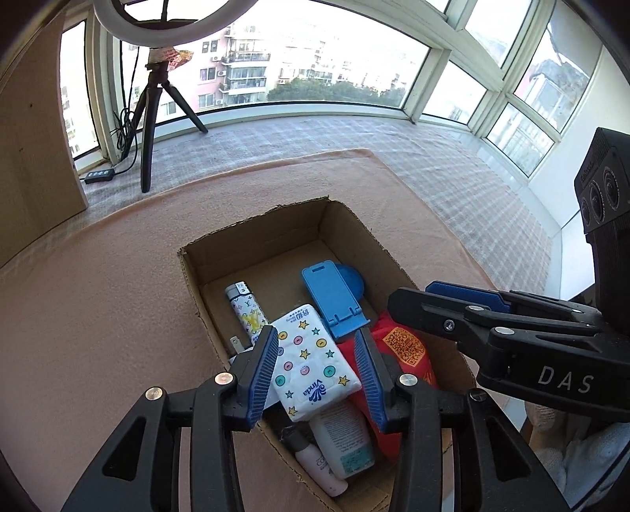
farther from lens, the white plastic tube at column 347, row 441 or the blue plastic phone stand at column 335, row 299	the blue plastic phone stand
the small white bottle at column 319, row 469 distance to camera	0.140 m
Euclidean distance the blue plastic phone stand at column 335, row 299 to the patterned lighter at column 246, row 307	0.082 m
depth of the gold QR code at column 406, row 351	0.178 m
the spot at pixel column 469, row 351 depth (from camera)	0.072 m
the patterned lighter at column 246, row 307 compared to the spot at pixel column 238, row 93, nearer	the patterned lighter at column 246, row 307
